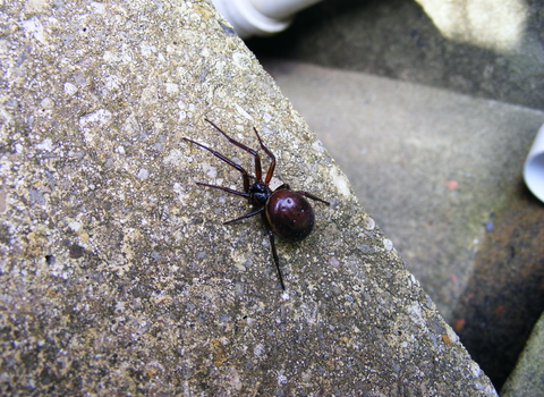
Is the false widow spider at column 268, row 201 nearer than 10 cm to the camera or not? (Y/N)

Y

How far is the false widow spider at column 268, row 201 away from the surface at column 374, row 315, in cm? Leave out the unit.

2.2

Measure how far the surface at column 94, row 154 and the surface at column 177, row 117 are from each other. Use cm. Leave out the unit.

1.2

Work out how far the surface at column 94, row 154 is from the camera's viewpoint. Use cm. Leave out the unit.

6.4

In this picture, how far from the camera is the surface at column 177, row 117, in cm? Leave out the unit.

6.7

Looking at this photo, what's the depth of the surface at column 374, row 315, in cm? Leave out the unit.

6.6

